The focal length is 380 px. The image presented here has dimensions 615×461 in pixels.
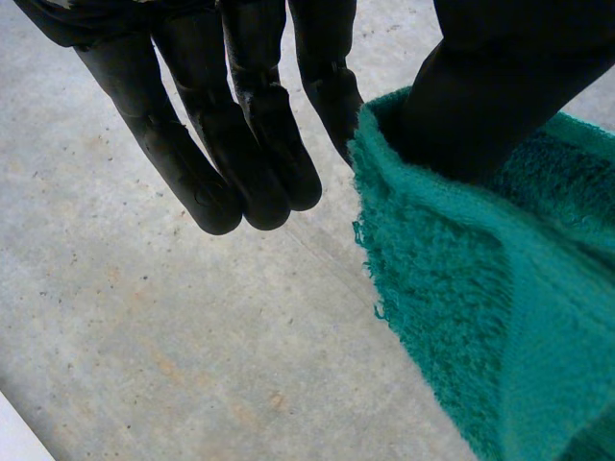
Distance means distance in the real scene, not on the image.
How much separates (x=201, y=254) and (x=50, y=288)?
0.285m

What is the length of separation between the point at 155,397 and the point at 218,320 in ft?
0.553

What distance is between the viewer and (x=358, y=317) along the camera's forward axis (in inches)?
28.44

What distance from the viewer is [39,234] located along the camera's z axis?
2.391 ft

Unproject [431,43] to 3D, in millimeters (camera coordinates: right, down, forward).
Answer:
(305, -470, 925)

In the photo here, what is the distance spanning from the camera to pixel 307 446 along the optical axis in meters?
0.655

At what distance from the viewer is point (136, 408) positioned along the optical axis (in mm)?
653

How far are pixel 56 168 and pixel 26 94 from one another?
201 millimetres

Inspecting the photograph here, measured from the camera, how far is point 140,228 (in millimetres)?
744

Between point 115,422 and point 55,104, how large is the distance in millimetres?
667

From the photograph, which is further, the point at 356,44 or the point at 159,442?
the point at 356,44

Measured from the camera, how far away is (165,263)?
28.62 inches

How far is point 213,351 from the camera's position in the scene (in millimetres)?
688

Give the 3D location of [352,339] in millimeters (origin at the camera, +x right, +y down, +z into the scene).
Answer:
(82, 199, 710)

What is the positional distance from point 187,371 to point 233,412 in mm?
109

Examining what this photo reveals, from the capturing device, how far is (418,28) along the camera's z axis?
937 mm

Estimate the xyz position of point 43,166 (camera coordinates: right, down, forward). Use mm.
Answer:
(-545, -138, 770)

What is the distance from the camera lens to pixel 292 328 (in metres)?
0.709

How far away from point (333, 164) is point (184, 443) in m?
0.599

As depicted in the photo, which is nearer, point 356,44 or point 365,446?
point 365,446
